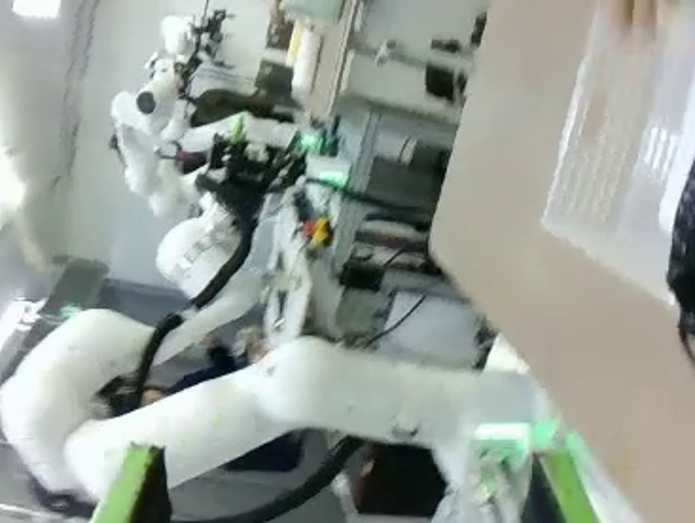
Is the surface at (133, 266) more in the foreground than the surface at (540, 228)? (yes/no)
Answer:
No
Depth ordering question: the surface at (449, 423) in front of the surface at (17, 224) relative to the camera? (yes/no)
Answer:
Yes
Estimate the camera's range to the surface at (313, 266).
Answer:
Seen from the camera, the surface at (313, 266) lies at a depth of 2.47 metres.
